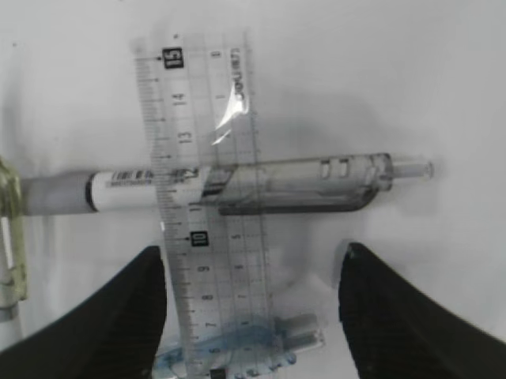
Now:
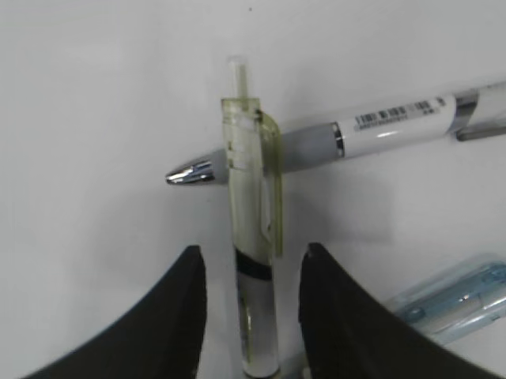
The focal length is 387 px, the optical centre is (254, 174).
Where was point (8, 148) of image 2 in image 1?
out of view
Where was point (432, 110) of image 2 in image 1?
[182, 180]
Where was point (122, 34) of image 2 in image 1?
out of view
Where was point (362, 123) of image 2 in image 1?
[115, 180]
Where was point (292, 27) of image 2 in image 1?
[58, 64]
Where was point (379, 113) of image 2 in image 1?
[137, 172]
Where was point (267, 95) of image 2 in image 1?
[34, 129]
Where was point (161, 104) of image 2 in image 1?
out of view
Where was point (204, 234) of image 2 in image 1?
out of view
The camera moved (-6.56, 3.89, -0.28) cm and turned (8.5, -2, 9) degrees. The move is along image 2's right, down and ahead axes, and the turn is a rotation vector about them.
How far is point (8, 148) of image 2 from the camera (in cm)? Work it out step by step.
In image 1: out of view, so can't triangulate
Depth ≈ 13.1 cm
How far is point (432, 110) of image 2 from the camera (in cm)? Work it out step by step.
In image 1: (182, 180)
Lens distortion: small
Without the rotation = (182, 180) rotated by (-8.5, 2, -9) degrees = (201, 248)
Parallax in x = 201 - 432 = -231 px
Pixels from centre = 201 - 254 = -53 px
Depth = (focal length × move right - pixels from centre × move ahead) / parallax = (387 × (-6.56) - (-53) × (-0.28)) / (-231) = (-2538.72 - 14.84) / (-231) = -2553.56 / (-231) = 11.1 cm
